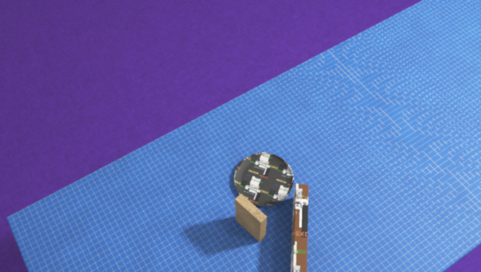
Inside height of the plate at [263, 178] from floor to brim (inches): 0.3
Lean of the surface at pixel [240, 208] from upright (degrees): 1
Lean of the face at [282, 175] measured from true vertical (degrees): 89
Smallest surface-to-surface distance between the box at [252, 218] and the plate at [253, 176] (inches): 1.1
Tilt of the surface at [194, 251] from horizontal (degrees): 0
